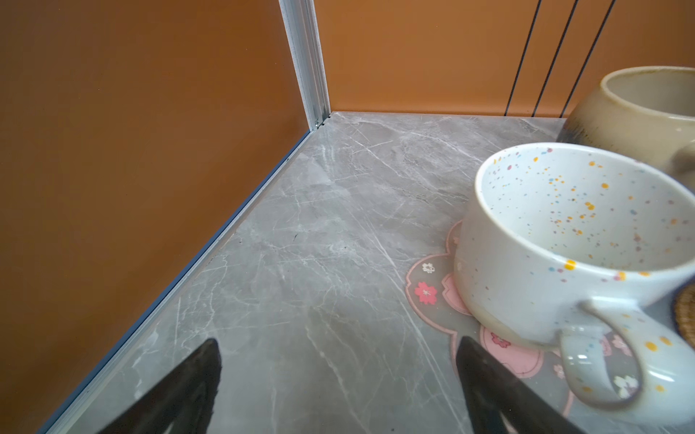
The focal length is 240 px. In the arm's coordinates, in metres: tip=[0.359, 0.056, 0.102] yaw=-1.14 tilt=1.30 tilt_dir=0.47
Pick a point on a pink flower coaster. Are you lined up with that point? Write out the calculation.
Pink flower coaster: pixel (428, 293)
Going straight down, the gripper lands at: (357, 408)
Offset right in the picture ≈ 0.061 m
Offset up in the picture ≈ 0.069 m
Picture right, in the arm's axes = (cos(yaw), sin(yaw)) = (cos(-1.14), sin(-1.14)) = (0.418, -0.909)
Picture up, in the arm's axes = (-sin(yaw), cos(yaw)) = (0.909, 0.418)
Move = offset right * picture right + offset up * picture up = 0.061 * (0.418, -0.909) + 0.069 * (0.909, 0.418) = (0.088, -0.027) m
New position = tip + move = (0.359, 0.056) + (0.088, -0.027) = (0.447, 0.029) m
Length of the move = sqrt(0.088^2 + (-0.027)^2) = 0.092 m
Lined up (within 0.02 m)? 0.092 >= 0.02, so no
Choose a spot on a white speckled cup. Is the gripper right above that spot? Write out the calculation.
White speckled cup: pixel (563, 245)
Going straight down, the gripper lands at: (357, 408)
Offset right in the picture ≈ 0.156 m
Offset up in the picture ≈ 0.079 m
Picture right, in the arm's axes = (cos(yaw), sin(yaw)) = (cos(-1.14), sin(-1.14)) = (0.418, -0.909)
Picture up, in the arm's axes = (-sin(yaw), cos(yaw)) = (0.909, 0.418)
Move = offset right * picture right + offset up * picture up = 0.156 * (0.418, -0.909) + 0.079 * (0.909, 0.418) = (0.137, -0.109) m
New position = tip + move = (0.359, 0.056) + (0.137, -0.109) = (0.496, -0.053) m
Length of the move = sqrt(0.137^2 + (-0.109)^2) = 0.175 m
Lined up (within 0.02 m)? 0.175 >= 0.02, so no
